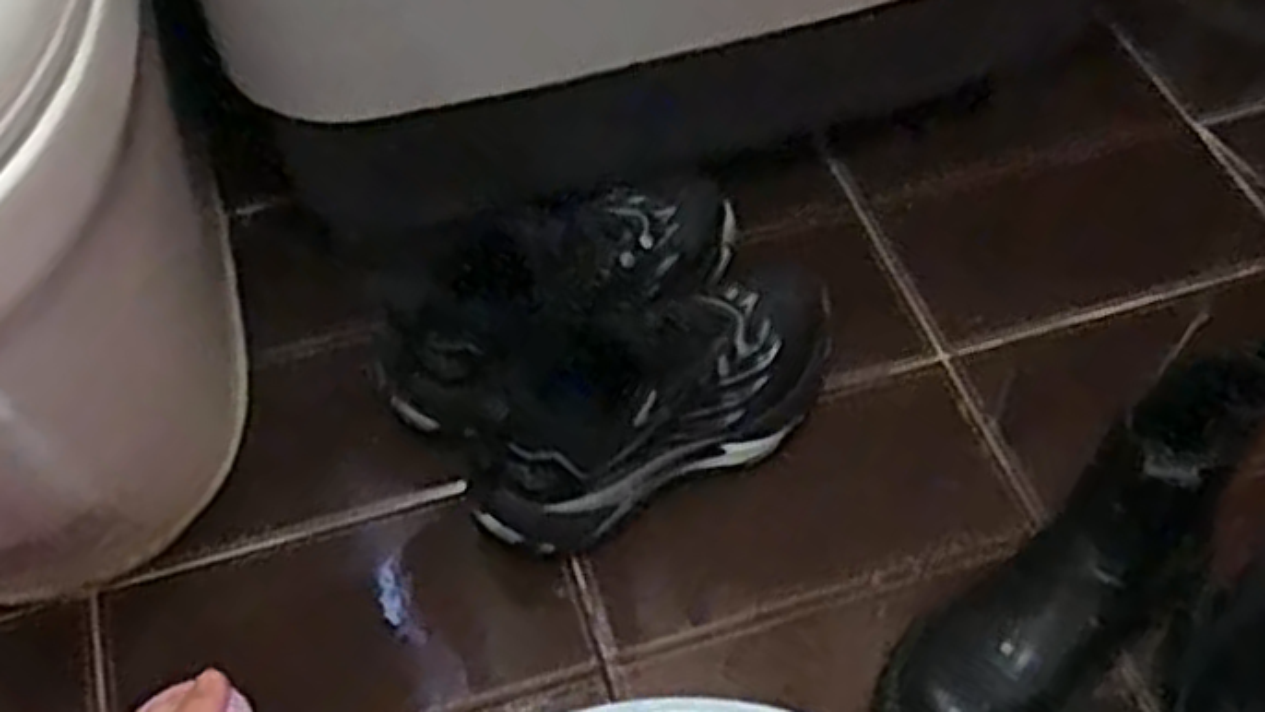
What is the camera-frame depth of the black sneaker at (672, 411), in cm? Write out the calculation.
Edges: (471, 493), (830, 310)
Physical size parallel to the image plane ≈ 26.2 cm
Size in pixels = √((830 - 471)² + (493 - 310)²) = 403 px
Focal length ≈ 1290 px
Distance = focal length × physical size / size in pixels = 1290 × 26.2 / 403 = 83.9 cm
